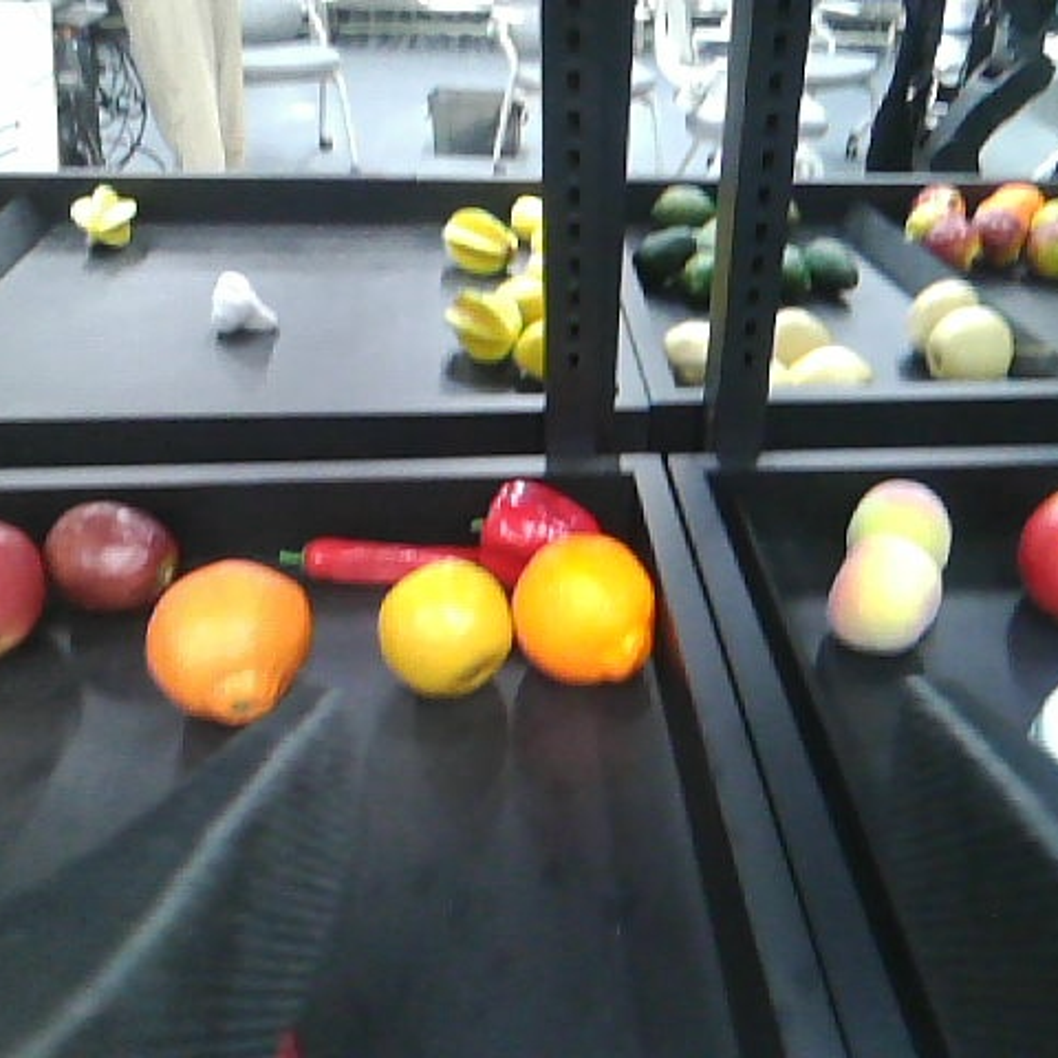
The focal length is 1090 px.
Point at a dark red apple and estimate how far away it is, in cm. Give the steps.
Location: (113, 556)
Opposite edges: (111, 501), (111, 611)
Apparent size = 611 − 501 = 110 px
Real size ≈ 7.6 cm
Distance from the camera = focal length × real size / apparent size = 1090 × 7.6 / 110 = 75.3 cm
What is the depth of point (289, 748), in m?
0.104
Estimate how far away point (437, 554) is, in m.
0.822
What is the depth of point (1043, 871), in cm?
8.7
